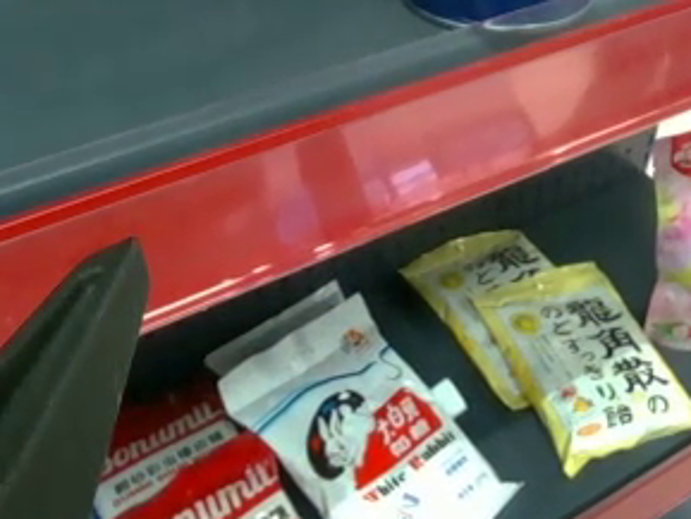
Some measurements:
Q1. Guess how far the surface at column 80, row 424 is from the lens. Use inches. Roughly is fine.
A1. Looks like 4 inches.

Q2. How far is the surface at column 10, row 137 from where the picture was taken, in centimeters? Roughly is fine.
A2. Roughly 23 centimeters.

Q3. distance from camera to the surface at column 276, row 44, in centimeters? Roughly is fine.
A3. Close to 26 centimeters.

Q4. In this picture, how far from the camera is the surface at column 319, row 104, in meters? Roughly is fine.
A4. Around 0.23 meters.

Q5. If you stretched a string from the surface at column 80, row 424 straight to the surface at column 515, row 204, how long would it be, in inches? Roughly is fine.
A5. The distance is about 27 inches.

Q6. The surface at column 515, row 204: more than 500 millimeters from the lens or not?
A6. yes

